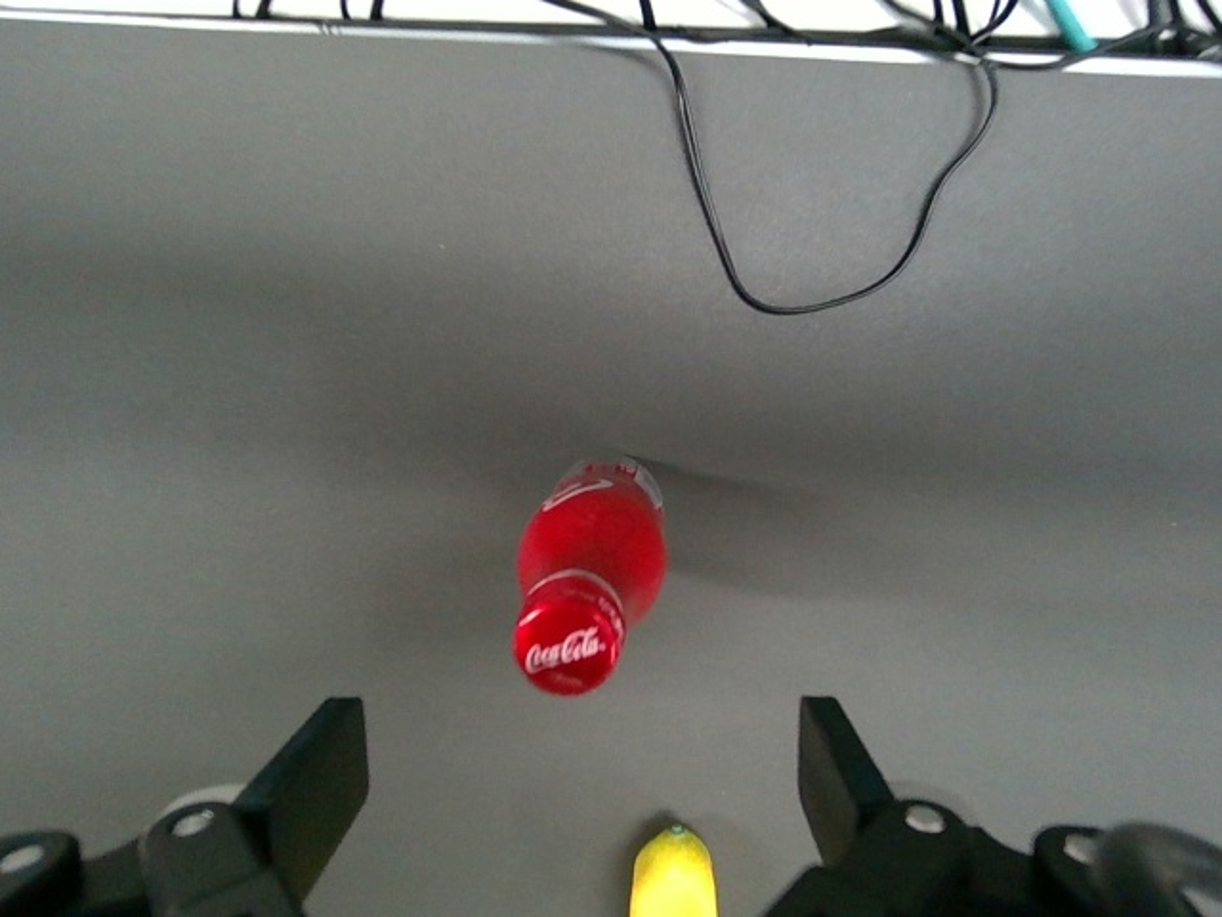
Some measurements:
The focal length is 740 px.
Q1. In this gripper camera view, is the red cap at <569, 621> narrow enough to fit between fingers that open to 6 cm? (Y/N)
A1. Y

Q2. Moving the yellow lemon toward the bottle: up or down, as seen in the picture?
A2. up

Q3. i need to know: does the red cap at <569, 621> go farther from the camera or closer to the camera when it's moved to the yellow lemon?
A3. farther

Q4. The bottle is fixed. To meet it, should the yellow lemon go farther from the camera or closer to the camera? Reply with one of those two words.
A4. closer

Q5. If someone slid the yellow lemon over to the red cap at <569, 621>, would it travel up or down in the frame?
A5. up

